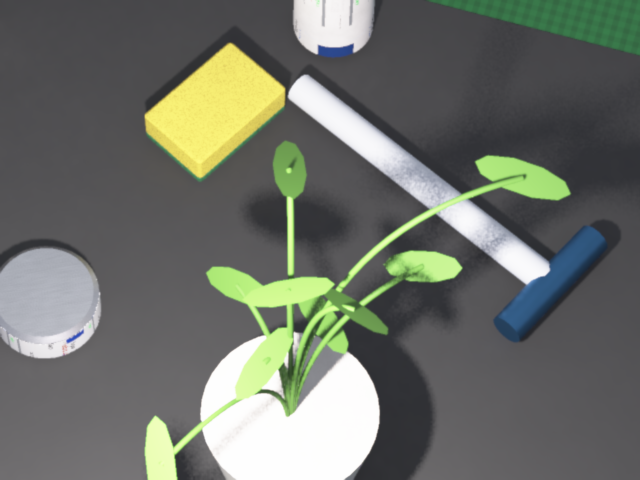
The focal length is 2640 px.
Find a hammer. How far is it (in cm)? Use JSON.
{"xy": [462, 215], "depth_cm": 210.0}
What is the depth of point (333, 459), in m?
1.901
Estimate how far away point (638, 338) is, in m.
2.079
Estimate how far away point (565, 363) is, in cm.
206.8
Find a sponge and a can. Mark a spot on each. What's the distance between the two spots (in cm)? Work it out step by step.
Sponge: at (215, 111), depth ≈ 213.0 cm
Can: at (48, 302), depth ≈ 204.6 cm
Difference across the image ≈ 19.8 cm
Depth difference = 213.0 - 204.6 = 8.4 cm
Total distance = √(difference across the image² + depth difference²) = √(19.8² + 8.4²) = 21.5 cm
